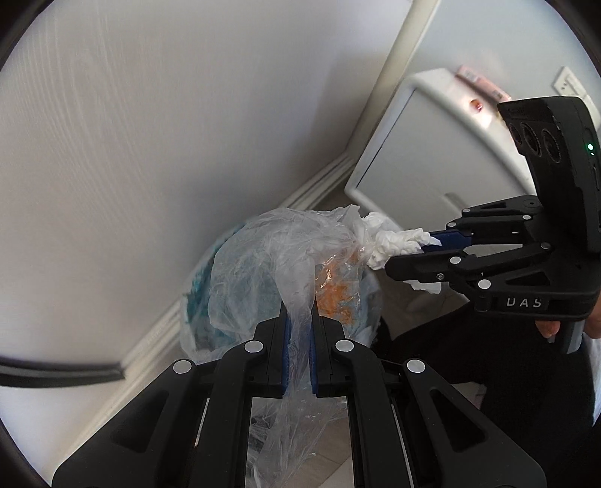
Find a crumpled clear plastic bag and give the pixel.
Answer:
(278,262)

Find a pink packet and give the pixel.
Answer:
[479, 80]

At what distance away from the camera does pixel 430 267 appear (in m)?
0.120

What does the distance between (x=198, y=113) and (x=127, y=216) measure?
13.0 cm

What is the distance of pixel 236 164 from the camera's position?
31.1 centimetres

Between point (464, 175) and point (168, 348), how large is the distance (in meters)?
0.593

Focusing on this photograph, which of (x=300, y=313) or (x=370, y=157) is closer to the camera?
(x=300, y=313)

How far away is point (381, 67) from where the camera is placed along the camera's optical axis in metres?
0.412

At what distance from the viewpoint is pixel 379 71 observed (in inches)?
16.75

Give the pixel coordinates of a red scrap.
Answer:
(476, 106)

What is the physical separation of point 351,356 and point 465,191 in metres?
0.320

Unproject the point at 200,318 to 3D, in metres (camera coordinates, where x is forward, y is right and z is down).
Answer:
(0.262, -0.123, 0.088)

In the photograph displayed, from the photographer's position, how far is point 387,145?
1.021ft

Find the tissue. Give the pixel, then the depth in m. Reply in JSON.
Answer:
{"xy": [398, 241], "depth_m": 0.146}

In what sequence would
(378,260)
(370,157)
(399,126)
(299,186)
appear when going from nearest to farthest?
(378,260) < (399,126) < (370,157) < (299,186)

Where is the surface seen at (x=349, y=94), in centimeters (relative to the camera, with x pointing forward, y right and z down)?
(41.4, 10.9, -33.5)

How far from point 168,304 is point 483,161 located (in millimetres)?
574

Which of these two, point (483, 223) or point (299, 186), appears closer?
point (483, 223)

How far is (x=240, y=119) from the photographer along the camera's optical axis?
24.7 cm

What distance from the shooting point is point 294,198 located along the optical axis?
0.605 metres

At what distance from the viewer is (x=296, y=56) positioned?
0.220m

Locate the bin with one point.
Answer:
(199, 300)
